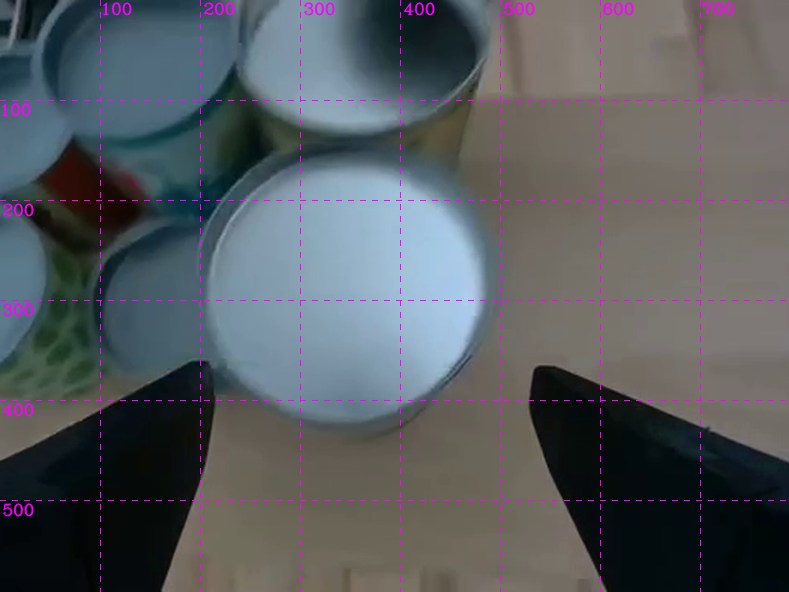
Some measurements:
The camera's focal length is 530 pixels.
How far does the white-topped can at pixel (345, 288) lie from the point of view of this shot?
Looks like 0.117 meters.
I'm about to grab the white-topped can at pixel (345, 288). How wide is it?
My estimate is 0.064 meters.
